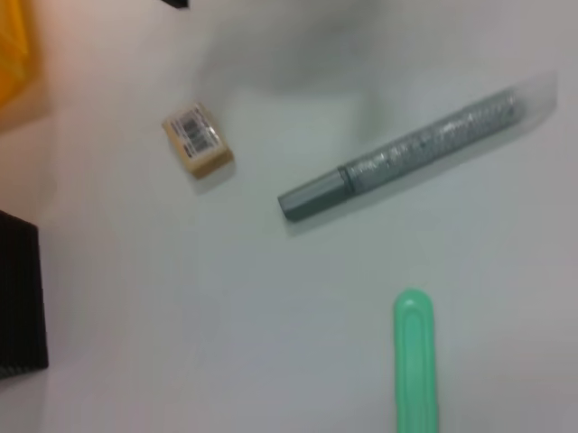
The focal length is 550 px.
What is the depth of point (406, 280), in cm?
23.8
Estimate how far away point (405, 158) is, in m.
0.243
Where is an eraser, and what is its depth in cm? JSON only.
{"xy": [203, 151], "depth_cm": 26.2}
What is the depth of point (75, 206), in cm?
28.2
